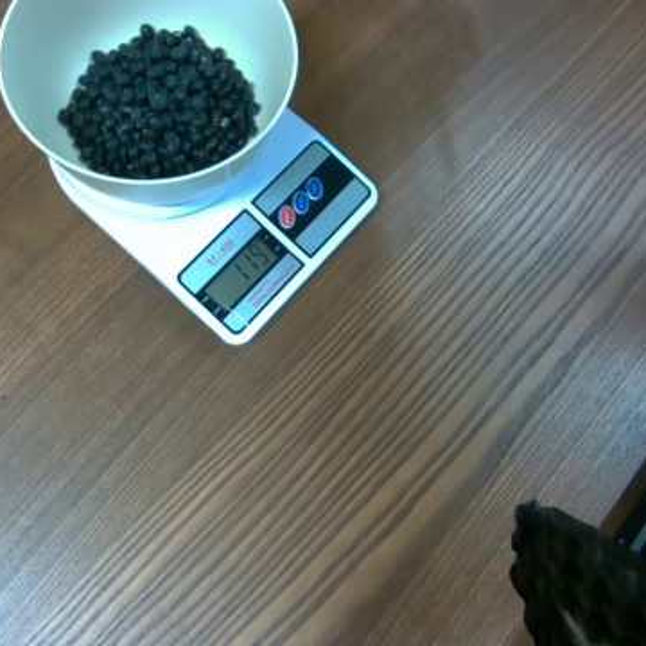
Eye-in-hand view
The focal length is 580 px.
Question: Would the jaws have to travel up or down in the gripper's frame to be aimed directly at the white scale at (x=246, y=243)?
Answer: Down

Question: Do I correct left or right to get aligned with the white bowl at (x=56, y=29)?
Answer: left

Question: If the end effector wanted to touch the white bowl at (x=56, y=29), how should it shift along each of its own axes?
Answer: Left: 4.8 in, up: 3.1 in, forward: 12.8 in

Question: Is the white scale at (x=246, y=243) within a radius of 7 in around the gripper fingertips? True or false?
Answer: False

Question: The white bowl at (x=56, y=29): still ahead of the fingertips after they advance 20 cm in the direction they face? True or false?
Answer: True

